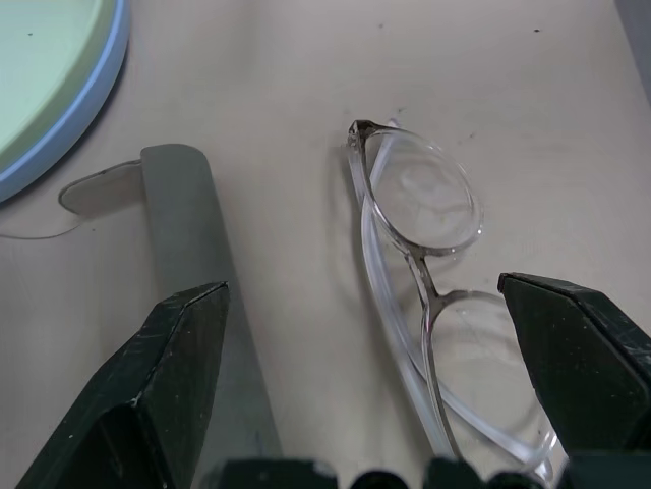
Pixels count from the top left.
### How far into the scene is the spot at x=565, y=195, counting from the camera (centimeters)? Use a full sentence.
Judging by eye, the spot at x=565, y=195 is 15.8cm from the camera.

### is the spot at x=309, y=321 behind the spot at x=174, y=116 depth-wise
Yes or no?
no

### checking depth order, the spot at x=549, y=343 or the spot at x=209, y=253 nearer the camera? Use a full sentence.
Of the spot at x=549, y=343 and the spot at x=209, y=253, the lower depth value goes to the spot at x=549, y=343.

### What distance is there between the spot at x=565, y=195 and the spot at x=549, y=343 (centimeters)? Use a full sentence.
The spot at x=565, y=195 and the spot at x=549, y=343 sit about 9.9cm from each other.

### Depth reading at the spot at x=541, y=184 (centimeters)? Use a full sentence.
Along the camera's viewing axis, the spot at x=541, y=184 is 16.0cm out.

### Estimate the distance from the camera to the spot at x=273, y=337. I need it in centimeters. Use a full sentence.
The spot at x=273, y=337 appears at a camera distance of 15.2cm.

